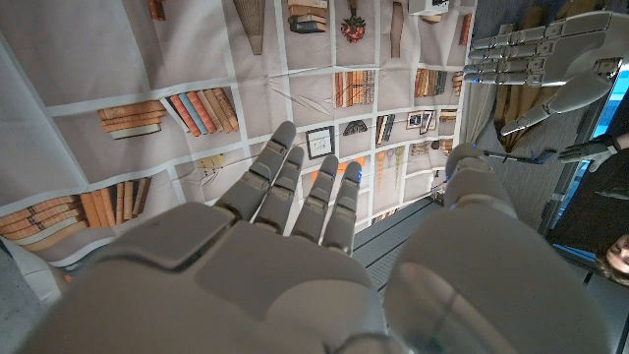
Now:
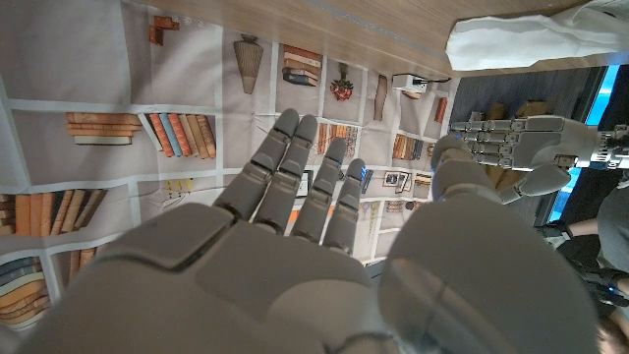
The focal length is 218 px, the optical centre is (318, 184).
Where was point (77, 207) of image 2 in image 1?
[130, 197]
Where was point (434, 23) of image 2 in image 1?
out of view
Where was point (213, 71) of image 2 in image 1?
[219, 37]
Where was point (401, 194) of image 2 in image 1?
[426, 134]
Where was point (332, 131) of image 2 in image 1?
[348, 79]
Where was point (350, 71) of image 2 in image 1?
[360, 4]
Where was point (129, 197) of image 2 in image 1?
[170, 180]
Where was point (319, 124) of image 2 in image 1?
[334, 74]
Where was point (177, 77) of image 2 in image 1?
[186, 51]
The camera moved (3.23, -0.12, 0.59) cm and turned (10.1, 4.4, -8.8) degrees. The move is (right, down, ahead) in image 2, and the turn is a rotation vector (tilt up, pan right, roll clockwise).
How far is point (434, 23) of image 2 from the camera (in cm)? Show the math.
Same point in image 1: out of view, so can't triangulate
Depth ≈ 41.4 cm
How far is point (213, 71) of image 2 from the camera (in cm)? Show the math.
Same point in image 1: (219, 37)
Lens distortion: small, but non-square pixels can throw off triangulation
Depth ≈ 55.1 cm
